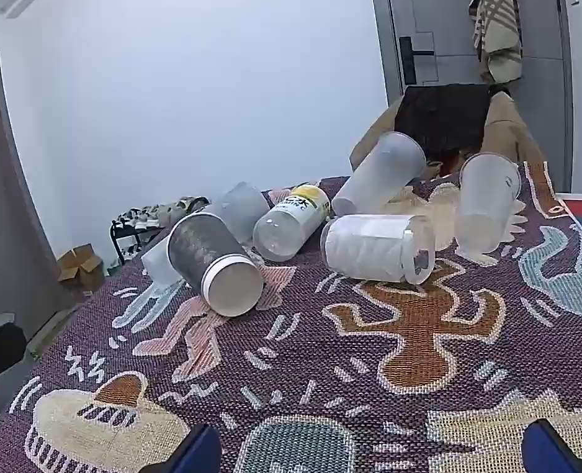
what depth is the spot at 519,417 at approx. 7.3 inches
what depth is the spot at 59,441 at approx. 10.6 inches
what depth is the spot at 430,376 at approx. 9.5 inches
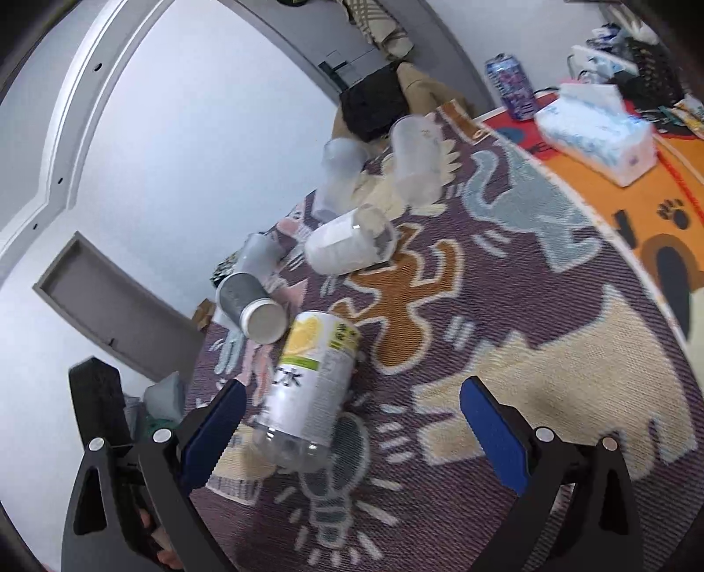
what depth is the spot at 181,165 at approx. 59.2 inches
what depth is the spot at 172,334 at approx. 92.9 inches
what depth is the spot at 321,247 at approx. 12.1 inches
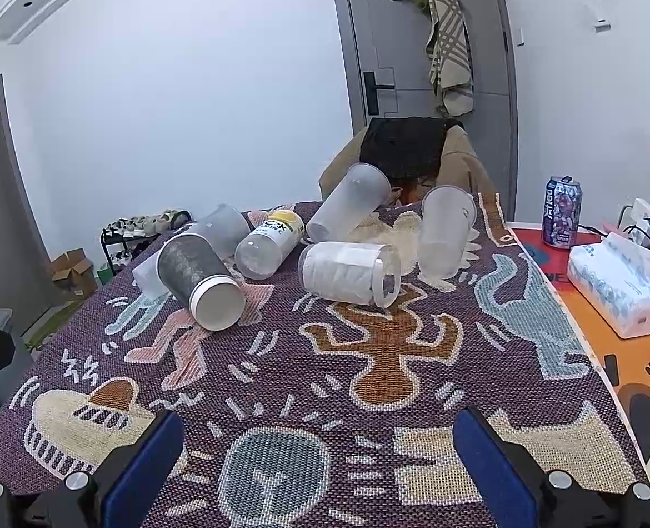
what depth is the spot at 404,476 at approx. 7.5 inches
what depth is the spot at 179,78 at approx. 63.7 inches
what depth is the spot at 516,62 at approx. 53.2 inches
